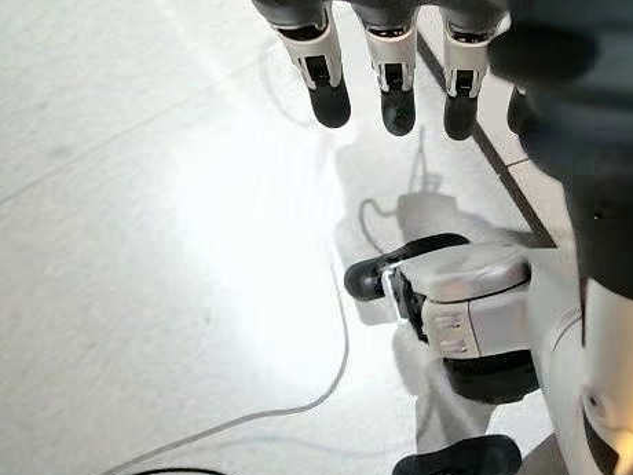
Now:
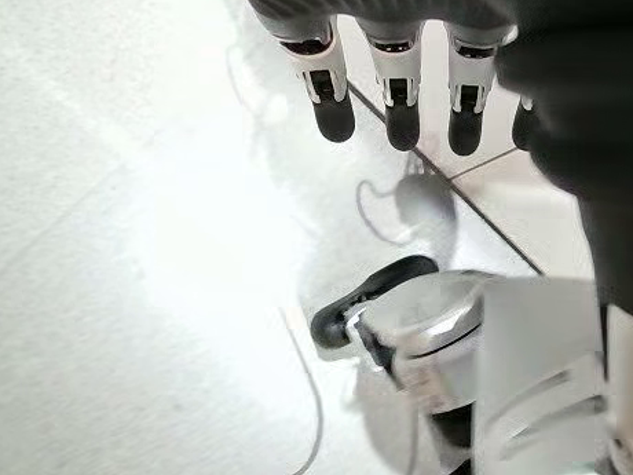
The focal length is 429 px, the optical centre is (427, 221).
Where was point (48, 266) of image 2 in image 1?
[123, 161]
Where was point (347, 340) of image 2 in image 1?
[379, 293]
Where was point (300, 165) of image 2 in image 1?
[368, 123]
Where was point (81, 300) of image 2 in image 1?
[145, 200]
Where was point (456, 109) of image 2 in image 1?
moved
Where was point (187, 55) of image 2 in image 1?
hidden
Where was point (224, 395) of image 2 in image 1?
[253, 319]
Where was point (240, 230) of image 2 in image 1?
[300, 170]
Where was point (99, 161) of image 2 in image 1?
[189, 78]
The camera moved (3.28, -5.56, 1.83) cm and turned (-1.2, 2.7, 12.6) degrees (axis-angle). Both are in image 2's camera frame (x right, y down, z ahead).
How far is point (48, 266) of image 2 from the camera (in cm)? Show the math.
Match in image 1: (123, 161)
Lens distortion: small
Without the rotation = (123, 161) rotated by (1.2, -2.7, -12.6) degrees = (84, 222)
Disparity in y = 222 - 266 = -44 px
Pixels from centre = 222 - 221 = 1 px
Depth = (focal length × move down - pixels from centre × move ahead) / disparity = (429 × (-5.56) - 1 × 1.83) / (-44) = (-2385.24 - 1.83) / (-44) = -2387.07 / (-44) = 54.3 cm
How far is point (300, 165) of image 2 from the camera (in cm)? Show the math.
Match in image 1: (368, 123)
Lens distortion: small
Without the rotation = (368, 123) rotated by (1.2, -2.7, -12.6) degrees = (326, 130)
Disparity in y = 130 - 165 = -35 px
Pixels from centre = 130 - 221 = -91 px
Depth = (focal length × move down - pixels from centre × move ahead) / disparity = (429 × (-5.56) - (-91) × 1.83) / (-35) = (-2385.24 - (-166.53)) / (-35) = -2218.71 / (-35) = 63.4 cm
